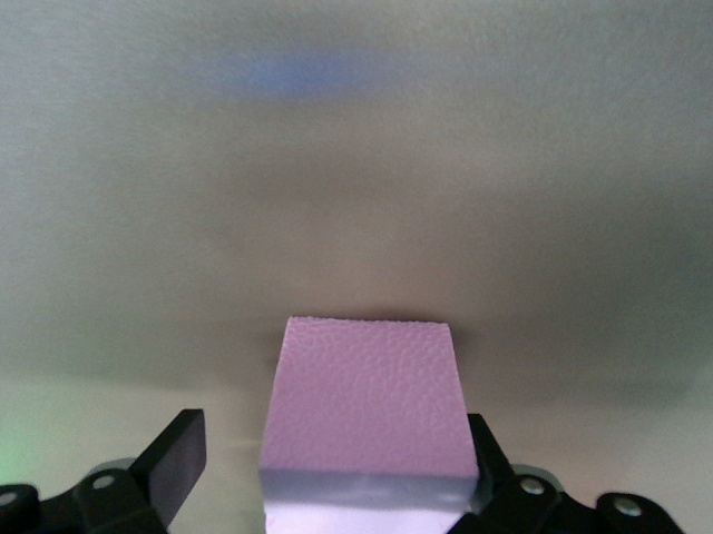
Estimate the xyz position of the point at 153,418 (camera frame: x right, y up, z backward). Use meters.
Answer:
(-0.093, -0.066, -0.193)

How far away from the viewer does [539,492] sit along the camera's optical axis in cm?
10.1

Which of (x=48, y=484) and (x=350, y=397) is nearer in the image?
(x=350, y=397)

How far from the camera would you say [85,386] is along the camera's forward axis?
0.598ft

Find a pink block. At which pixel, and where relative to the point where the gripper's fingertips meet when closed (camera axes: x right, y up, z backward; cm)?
[368, 413], offset (1.3, 2.1, 4.0)

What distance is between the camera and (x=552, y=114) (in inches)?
4.52

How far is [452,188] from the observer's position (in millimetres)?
127

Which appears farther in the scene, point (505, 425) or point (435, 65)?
point (505, 425)

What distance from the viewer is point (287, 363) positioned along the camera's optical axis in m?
0.137

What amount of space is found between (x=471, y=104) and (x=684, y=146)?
0.202ft

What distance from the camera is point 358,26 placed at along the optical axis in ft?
0.342

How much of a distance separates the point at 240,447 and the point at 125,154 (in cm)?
14.3

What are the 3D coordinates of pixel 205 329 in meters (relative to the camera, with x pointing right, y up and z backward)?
(-0.058, -0.022, -0.162)

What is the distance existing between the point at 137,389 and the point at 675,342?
215 mm

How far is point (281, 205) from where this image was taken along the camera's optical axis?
132 millimetres

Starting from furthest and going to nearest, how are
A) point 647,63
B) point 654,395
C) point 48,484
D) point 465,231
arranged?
point 48,484
point 654,395
point 465,231
point 647,63

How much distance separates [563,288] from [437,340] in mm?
47

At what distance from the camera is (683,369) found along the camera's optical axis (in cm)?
16.7
